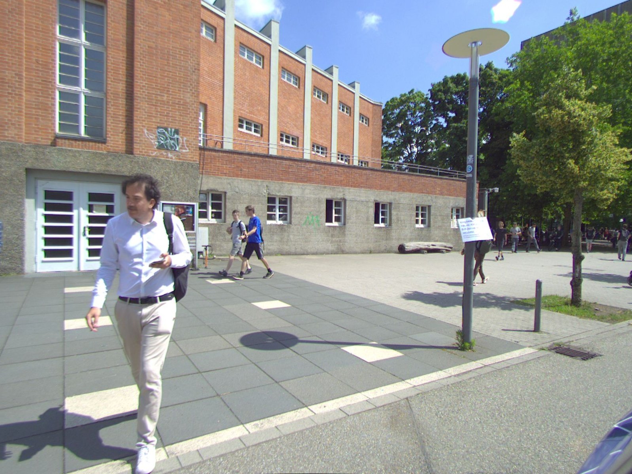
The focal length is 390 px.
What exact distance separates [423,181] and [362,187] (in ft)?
14.1

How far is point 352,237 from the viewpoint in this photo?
18.7 metres

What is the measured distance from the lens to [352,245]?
61.4ft

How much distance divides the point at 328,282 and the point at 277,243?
7.09 metres

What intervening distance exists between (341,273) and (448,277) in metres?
3.09

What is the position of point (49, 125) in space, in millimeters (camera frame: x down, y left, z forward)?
(-2696, 6701, 9750)

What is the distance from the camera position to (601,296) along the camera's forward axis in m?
9.27

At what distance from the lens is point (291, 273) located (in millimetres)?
11172

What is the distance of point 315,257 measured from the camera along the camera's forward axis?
15.9 meters

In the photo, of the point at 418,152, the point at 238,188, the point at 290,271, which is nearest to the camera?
the point at 290,271

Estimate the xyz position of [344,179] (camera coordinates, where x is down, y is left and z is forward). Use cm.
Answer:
(-259, -132, 1831)

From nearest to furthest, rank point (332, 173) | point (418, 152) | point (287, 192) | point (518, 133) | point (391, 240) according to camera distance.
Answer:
point (518, 133)
point (287, 192)
point (332, 173)
point (391, 240)
point (418, 152)

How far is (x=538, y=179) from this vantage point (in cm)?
853

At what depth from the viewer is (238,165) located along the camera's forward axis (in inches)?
609

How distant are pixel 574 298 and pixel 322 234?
10.8 metres

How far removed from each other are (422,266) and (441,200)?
29.8ft

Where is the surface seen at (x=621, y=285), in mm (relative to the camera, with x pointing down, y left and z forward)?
(1318, -8632, 11201)

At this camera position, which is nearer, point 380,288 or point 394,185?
point 380,288

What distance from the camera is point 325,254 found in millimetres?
17728

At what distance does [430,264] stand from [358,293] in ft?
24.9

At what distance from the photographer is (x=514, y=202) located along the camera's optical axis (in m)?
31.8

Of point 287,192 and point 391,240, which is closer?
point 287,192

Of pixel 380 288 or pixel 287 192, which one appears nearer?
pixel 380 288
